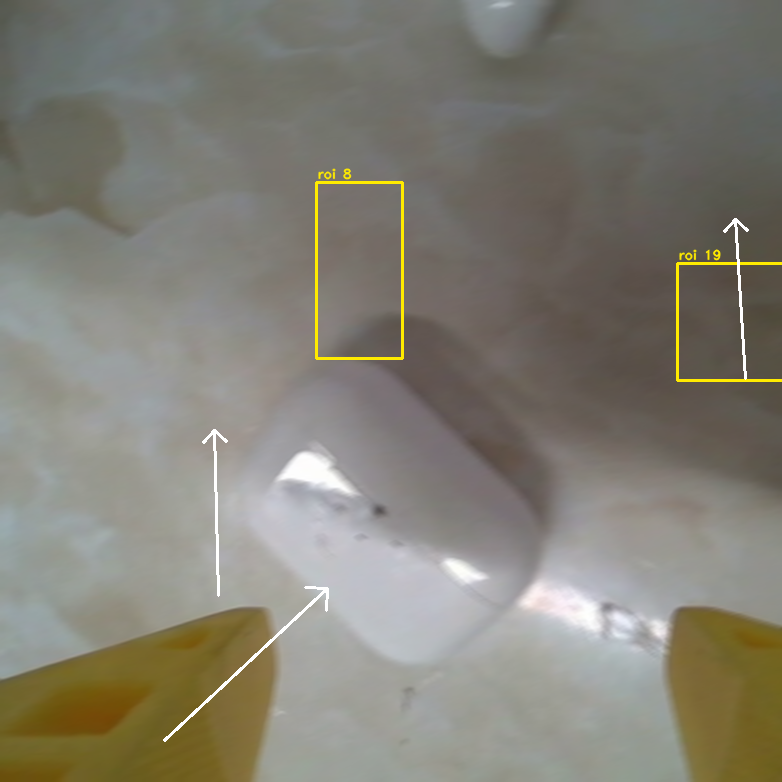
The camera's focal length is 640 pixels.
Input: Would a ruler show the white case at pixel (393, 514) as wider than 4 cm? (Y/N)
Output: Y
